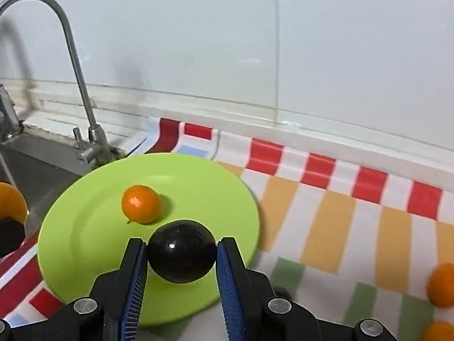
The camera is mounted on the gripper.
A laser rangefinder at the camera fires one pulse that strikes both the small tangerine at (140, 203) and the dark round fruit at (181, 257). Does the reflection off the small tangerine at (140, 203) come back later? yes
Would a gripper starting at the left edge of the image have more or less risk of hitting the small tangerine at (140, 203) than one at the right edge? more
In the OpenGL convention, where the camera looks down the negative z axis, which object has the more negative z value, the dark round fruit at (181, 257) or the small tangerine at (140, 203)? the small tangerine
